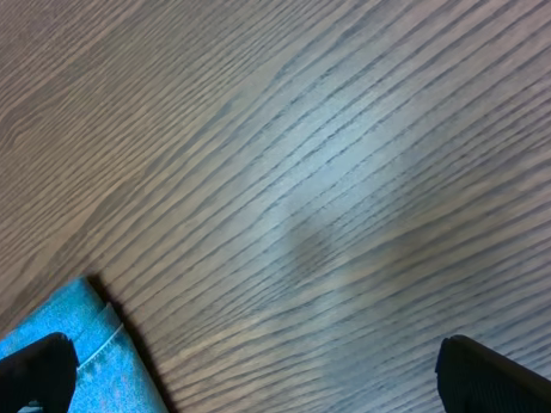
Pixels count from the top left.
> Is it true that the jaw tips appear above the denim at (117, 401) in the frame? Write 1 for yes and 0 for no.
1
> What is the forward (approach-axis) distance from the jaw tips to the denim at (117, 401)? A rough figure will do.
12 cm
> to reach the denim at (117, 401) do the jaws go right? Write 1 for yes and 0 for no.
0
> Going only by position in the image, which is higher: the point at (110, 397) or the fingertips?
the fingertips
